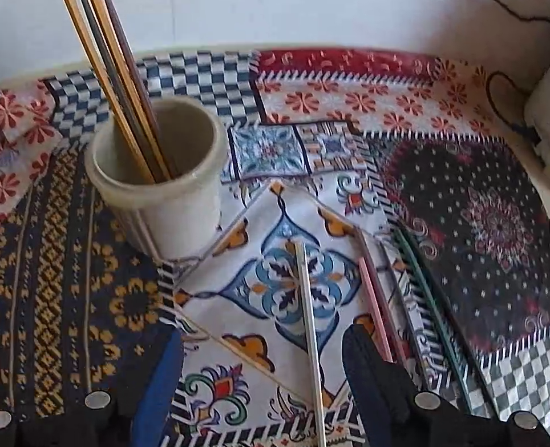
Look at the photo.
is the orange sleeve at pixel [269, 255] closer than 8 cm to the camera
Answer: not found
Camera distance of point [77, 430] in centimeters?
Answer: 5.7 cm
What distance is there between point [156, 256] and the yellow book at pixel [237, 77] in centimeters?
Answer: not visible
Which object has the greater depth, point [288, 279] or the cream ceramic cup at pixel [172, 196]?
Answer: point [288, 279]
